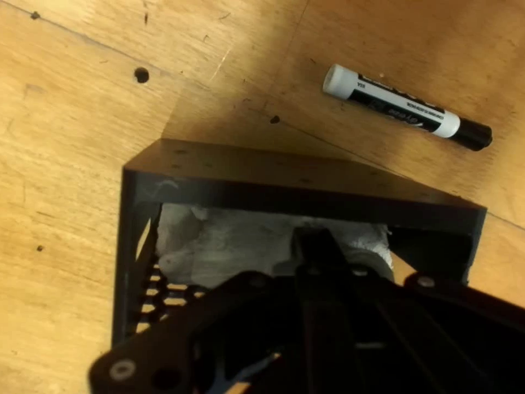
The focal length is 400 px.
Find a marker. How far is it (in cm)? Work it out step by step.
Position in the image: (346, 85)
Edge pixels: (326, 76), (491, 141)
Size in pixels = sqrt((491 - 326)^2 + (141 - 76)^2) = 177 px
Actual size ≈ 12.0 cm
Depth = focal length * actual size / size in pixels = 400 * 12.0 / 177 = 27.1 cm
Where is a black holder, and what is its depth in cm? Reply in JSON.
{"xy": [410, 211], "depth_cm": 14.5}
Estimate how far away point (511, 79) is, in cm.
27.5
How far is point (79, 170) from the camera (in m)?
0.262
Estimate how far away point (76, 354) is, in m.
0.291
